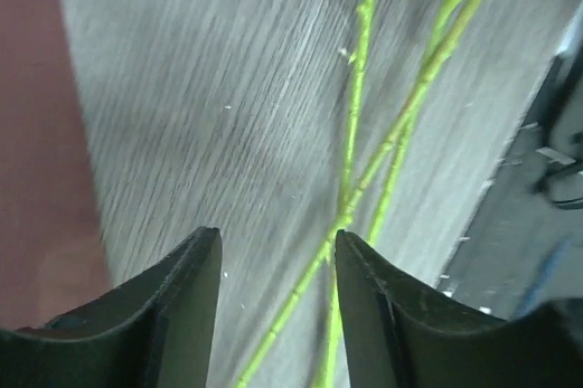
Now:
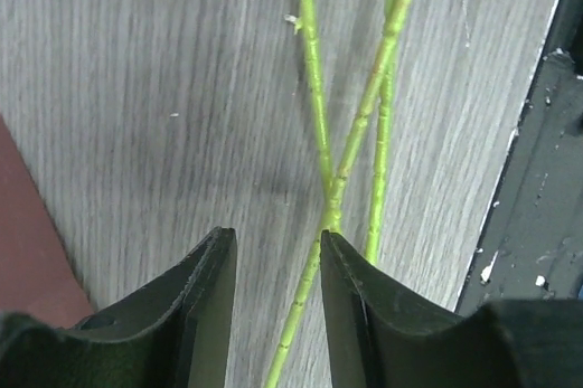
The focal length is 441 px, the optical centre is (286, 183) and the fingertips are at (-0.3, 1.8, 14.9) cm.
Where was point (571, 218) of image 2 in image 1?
[517, 262]
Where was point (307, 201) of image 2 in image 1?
[318, 206]
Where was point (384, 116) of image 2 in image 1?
[401, 146]
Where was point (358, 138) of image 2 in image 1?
[380, 158]
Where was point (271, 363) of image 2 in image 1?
[255, 348]
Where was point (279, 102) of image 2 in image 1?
[316, 116]
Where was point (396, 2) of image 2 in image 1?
[433, 58]
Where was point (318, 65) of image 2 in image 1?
[359, 93]
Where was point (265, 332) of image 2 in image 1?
[253, 320]
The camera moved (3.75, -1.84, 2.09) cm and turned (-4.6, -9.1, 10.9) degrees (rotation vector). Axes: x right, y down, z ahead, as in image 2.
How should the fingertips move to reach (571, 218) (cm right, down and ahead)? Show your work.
Same point in image 1: (517, 262)
Lens distortion: small
Corrected for the turn = (517, 262) rotated by (4.6, 9.1, -10.9) degrees = (622, 176)
Shift in x = 622 - 571 = 51 px
Pixels from centre = 622 - 286 = 336 px
Depth = (focal length * move right - pixels from centre * move ahead) / shift = (441 * 3.75 - 336 * 2.09) / 51 = (1653.75 - 702.24) / 51 = 951.51 / 51 = 18.7 cm
Right of the camera: about 12.3 cm
Down from the camera: about 1.5 cm
From the fingertips = (right, down, depth) - fingertips = (12.3, 1.5, 18.7) - (-0.3, 1.8, 14.9) = (12.6, -0.3, 3.8) cm
Between the fingers? no
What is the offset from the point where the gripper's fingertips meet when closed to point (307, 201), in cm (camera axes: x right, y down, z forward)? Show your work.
Same point in image 1: (318, 206)
Lens distortion: small
Corrected for the turn = (318, 206) rotated by (4.6, 9.1, -10.9) degrees = (390, 157)
Shift in x = 390 - 307 = 83 px
Pixels from centre = 390 - 286 = 104 px
Depth = (focal length * move right - pixels from centre * move ahead) / shift = (441 * 3.75 - 104 * 2.09) / 83 = (1653.75 - 217.36) / 83 = 1436.39 / 83 = 17.3 cm
Right of the camera = (x - centre x) * depth / focal length = (307 - 286) * 17.3 / 441 = 0.8 cm
Down from the camera = (y - centre y) * depth / focal length = (201 - 183) * 17.3 / 441 = 0.7 cm
From the fingertips = (right, down, depth) - fingertips = (0.8, 0.7, 17.3) - (-0.3, 1.8, 14.9) = (1.1, -1.1, 2.4) cm
Between the fingers? no
